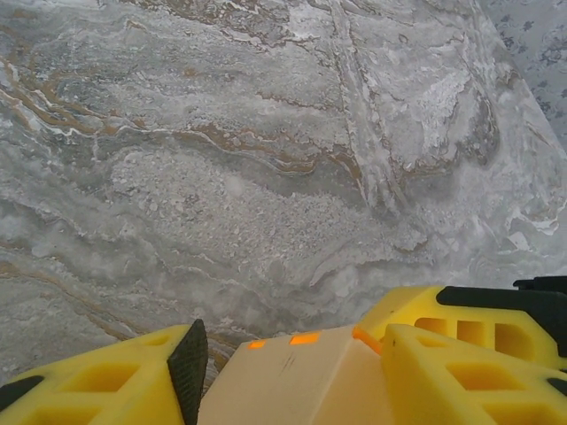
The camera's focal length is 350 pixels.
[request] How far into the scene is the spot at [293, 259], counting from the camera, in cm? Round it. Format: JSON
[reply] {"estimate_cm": 21}
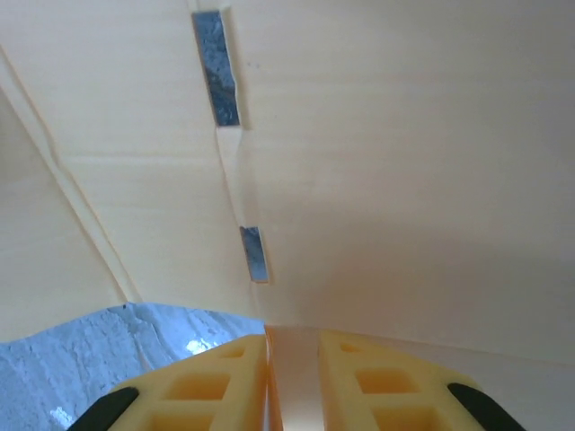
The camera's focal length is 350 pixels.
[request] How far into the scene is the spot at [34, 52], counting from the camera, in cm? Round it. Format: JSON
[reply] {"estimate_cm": 7}
